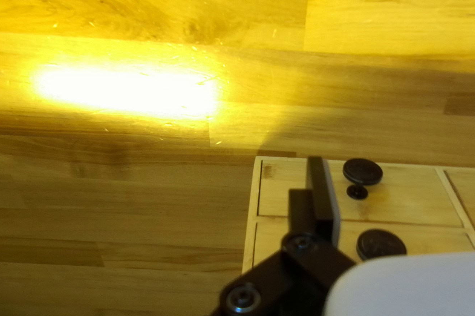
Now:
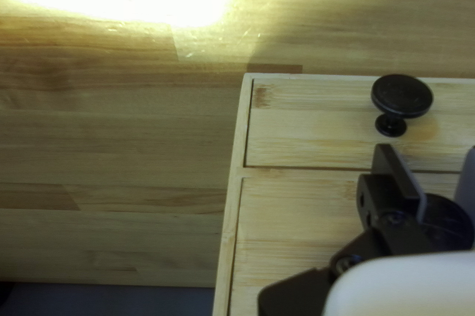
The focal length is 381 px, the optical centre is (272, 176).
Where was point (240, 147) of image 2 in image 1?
[254, 203]
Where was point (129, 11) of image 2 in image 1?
[182, 113]
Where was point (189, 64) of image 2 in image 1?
[217, 149]
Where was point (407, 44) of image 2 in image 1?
[366, 140]
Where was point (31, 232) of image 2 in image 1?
[53, 289]
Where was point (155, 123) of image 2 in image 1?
[183, 192]
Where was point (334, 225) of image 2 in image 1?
hidden
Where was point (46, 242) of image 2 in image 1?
[63, 299]
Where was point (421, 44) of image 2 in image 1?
[376, 141]
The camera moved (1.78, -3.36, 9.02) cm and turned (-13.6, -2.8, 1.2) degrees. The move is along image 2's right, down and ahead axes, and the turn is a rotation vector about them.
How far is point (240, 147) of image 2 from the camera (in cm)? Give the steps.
In image 1: (254, 203)
Lens distortion: small
Corrected for the turn = (254, 203) rotated by (13.6, 2.8, -1.2) degrees = (272, 112)
Disparity in y = 112 − 147 = -35 px
Pixels from centre = 112 − 176 = -64 px
Depth = (focal length × move down − pixels from centre × move ahead) ÷ disparity = (381 × (-3.36) − (-64) × 9.02) ÷ (-35) = (-1280.16 − (-577.28)) ÷ (-35) = -702.88 ÷ (-35) = 20.1 cm
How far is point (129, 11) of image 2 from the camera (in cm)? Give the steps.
In image 1: (182, 113)
Lens distortion: small
Corrected for the turn = (182, 113) rotated by (13.6, 2.8, -1.2) degrees = (194, 18)
Disparity in x = 194 − 129 = 65 px
Pixels from centre = 194 − 272 = -78 px
Depth = (focal length × move right − pixels from centre × move ahead) ÷ disparity = (381 × 1.78 − (-78) × 9.02) ÷ 65 = (678.18 − (-703.56)) ÷ 65 = 1381.74 ÷ 65 = 21.3 cm
